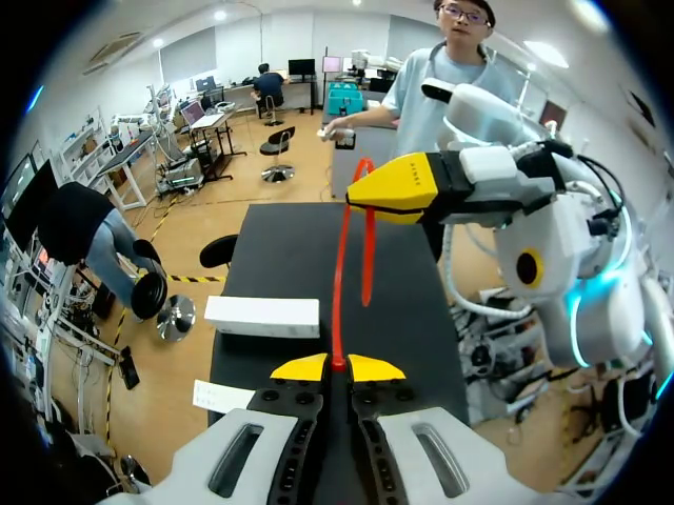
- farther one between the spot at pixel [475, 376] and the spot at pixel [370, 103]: the spot at pixel [370, 103]
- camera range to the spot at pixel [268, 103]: 2.85 m
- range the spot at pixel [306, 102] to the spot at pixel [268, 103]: 1.19 m
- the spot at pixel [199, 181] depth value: 2.10 m
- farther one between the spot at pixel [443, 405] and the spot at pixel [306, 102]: the spot at pixel [306, 102]
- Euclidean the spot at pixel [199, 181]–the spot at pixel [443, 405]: 2.86 m
